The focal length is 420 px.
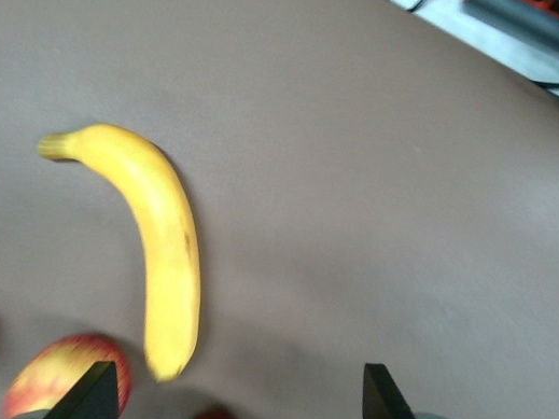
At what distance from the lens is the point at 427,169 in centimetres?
32.1

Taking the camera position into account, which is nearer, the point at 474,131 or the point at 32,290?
the point at 32,290

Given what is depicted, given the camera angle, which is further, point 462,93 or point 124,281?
point 462,93

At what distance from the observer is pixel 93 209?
300mm

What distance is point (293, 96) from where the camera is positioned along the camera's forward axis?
0.31 metres

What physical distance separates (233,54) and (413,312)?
237 millimetres

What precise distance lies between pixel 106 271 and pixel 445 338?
0.26 metres

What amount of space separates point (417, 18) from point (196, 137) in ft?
0.62

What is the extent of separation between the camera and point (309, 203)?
12.33 inches

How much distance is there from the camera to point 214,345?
30.7 centimetres

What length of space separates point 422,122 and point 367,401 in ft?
0.77

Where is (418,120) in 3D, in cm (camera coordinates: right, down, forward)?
(10.4, -6.7, 32.0)

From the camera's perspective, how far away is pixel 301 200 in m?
0.31

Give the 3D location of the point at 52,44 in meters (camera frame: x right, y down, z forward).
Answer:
(-0.163, -0.118, 0.297)

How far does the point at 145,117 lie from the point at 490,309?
300mm

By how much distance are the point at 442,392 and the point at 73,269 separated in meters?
0.30

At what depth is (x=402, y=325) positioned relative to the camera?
320mm

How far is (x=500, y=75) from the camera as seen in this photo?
326 mm

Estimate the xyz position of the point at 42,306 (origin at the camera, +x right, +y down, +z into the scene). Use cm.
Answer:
(-17.4, 7.1, 29.6)

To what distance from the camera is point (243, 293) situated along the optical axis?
30.9 centimetres
